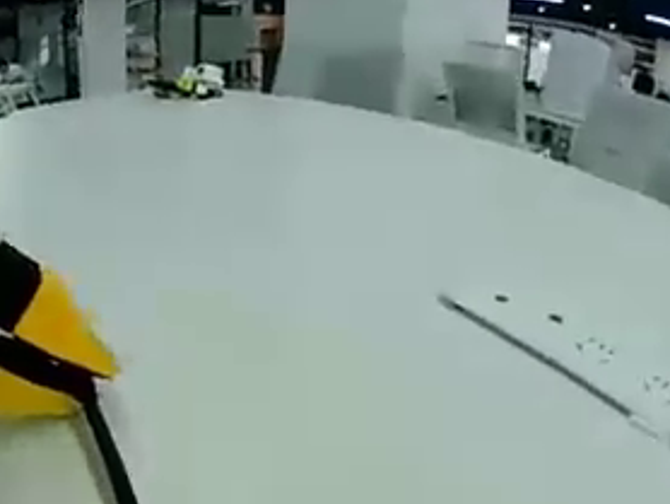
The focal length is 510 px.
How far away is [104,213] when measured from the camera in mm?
397

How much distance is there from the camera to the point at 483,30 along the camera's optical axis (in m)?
2.982

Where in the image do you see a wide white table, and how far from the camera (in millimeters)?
(473, 469), 167 millimeters

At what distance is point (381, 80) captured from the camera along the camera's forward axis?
9.024 feet

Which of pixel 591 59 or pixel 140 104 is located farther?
pixel 591 59

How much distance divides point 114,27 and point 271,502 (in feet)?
26.955

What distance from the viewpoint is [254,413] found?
7.30 inches

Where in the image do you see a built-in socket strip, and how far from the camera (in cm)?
[668, 432], 19.0 cm

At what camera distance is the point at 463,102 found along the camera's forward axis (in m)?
2.410

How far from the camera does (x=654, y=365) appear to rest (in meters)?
0.244

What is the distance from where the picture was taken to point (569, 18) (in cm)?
542.2

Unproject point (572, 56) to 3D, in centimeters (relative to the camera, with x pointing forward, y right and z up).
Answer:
(199.9, 106.2, 92.3)

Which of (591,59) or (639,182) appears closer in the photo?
(639,182)

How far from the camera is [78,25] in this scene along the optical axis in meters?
6.429

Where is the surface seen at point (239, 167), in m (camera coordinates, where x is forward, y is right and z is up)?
(0.555, -0.103, 0.096)

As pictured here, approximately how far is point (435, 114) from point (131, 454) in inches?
112.47

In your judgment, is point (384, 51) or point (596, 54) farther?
point (384, 51)

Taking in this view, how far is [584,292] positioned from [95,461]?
1.029 ft

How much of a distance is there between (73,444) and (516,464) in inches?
6.56
